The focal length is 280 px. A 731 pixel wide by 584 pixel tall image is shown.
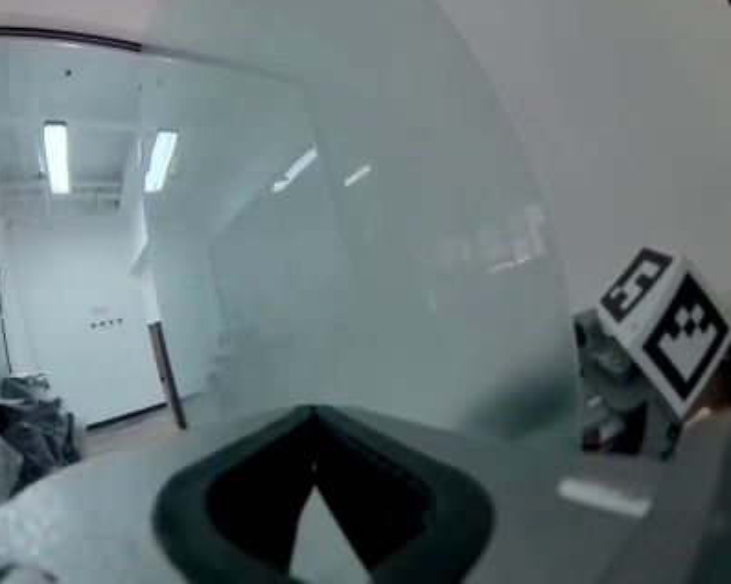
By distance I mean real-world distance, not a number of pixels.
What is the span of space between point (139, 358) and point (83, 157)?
2632 mm

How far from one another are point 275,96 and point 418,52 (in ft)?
0.50

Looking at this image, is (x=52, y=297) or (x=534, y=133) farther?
(x=52, y=297)

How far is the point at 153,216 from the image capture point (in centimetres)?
54.2

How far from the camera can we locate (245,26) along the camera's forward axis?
0.749 ft

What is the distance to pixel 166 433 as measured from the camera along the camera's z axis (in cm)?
219.8

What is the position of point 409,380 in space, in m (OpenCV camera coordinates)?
(0.033, 0.065, 0.204)

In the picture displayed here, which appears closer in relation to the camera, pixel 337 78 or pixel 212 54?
pixel 337 78

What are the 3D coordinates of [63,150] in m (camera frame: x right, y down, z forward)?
(-2.239, -1.081, 1.142)

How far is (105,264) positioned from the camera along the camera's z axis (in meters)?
2.59

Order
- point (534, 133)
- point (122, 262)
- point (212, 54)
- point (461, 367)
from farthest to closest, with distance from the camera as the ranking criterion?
point (122, 262)
point (212, 54)
point (461, 367)
point (534, 133)

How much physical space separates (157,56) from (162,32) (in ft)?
0.22

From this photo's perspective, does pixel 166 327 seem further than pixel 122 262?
No

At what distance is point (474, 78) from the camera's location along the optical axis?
13.6 cm

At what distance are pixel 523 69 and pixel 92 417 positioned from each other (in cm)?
426.5

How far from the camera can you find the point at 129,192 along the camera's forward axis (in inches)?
95.98

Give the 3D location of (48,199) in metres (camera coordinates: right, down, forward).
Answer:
(-3.600, -1.037, 1.772)

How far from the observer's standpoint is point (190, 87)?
33.1cm

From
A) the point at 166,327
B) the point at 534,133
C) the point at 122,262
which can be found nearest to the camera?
the point at 534,133

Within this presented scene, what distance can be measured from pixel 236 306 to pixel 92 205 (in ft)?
13.70

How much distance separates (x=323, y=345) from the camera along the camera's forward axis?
0.828 ft

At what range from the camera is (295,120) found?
21.8cm

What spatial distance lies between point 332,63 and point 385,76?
2.26 inches
